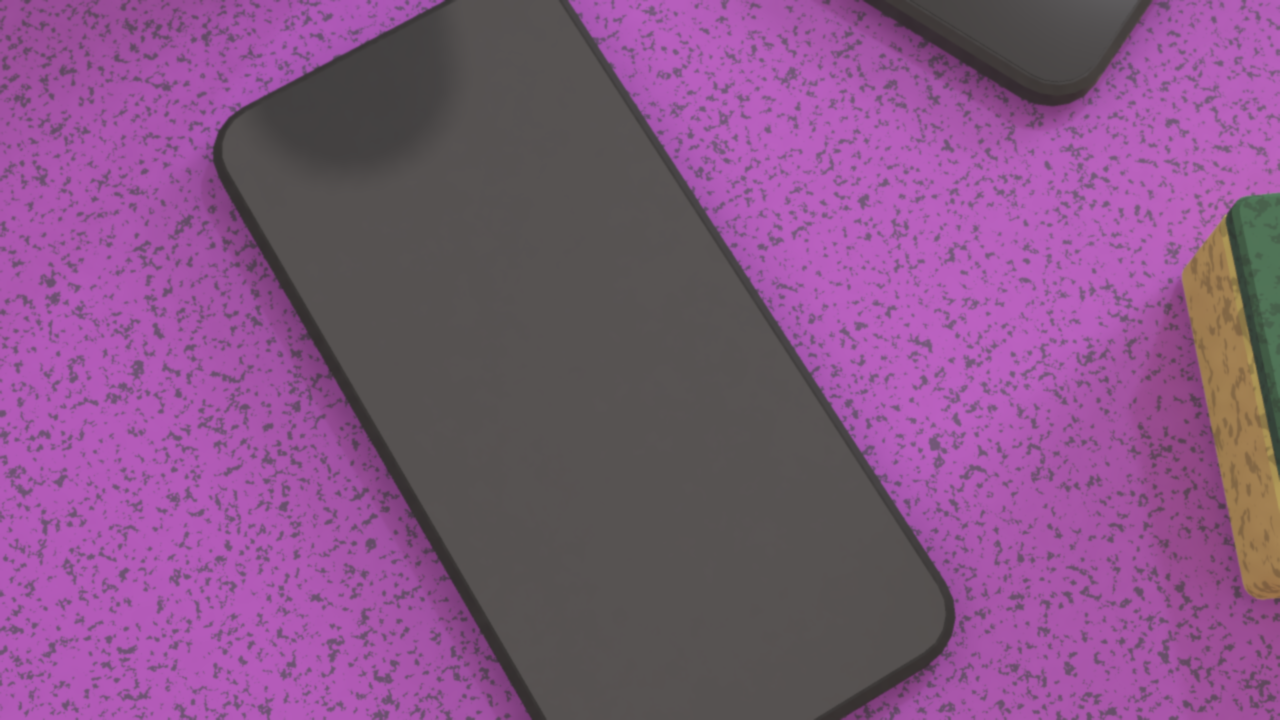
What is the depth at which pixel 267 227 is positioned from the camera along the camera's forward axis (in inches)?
14.77

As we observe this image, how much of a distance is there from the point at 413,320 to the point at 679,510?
0.193 ft

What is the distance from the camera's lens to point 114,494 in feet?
1.210

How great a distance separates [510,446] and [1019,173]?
0.359ft

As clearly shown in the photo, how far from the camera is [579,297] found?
0.372 m

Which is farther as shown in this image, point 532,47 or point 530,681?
point 532,47

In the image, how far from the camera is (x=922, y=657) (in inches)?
13.93

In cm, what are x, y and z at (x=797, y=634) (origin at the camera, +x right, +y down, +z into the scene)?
(2.7, 4.7, 35.4)

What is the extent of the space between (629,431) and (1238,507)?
0.352 feet

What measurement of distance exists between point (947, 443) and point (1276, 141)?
0.288 feet

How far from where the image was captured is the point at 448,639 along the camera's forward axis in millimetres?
362

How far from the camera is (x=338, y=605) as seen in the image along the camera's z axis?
1.192 ft

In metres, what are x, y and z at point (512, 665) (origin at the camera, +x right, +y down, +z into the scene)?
(-0.022, 0.052, 0.353)

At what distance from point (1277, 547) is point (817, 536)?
7.7 centimetres

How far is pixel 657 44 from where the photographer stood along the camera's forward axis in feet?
1.299

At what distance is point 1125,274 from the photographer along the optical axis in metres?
0.383

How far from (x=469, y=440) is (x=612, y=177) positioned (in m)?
0.056

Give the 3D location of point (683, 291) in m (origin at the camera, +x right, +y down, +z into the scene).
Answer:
(0.008, -0.012, 0.372)

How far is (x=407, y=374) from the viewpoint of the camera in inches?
14.46
